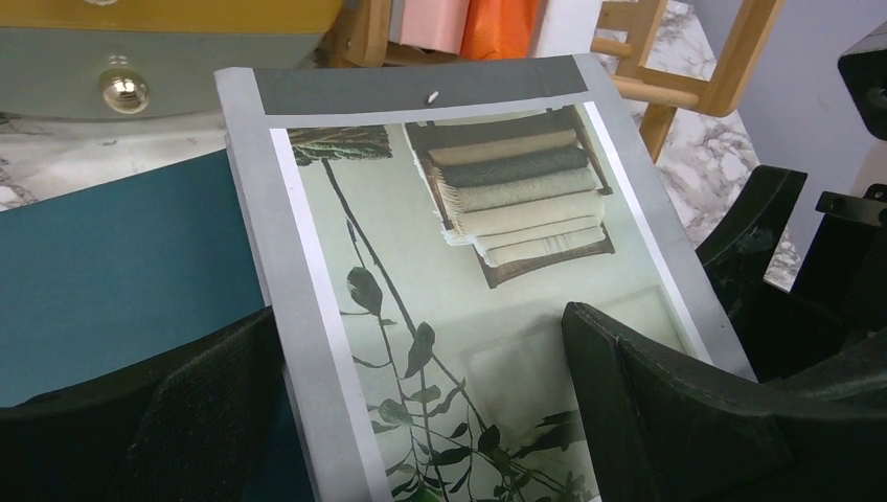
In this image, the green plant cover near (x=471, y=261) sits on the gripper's right.
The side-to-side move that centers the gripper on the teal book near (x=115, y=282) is 9.1 centimeters left.
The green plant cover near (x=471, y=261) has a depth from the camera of 15.3 centimeters.
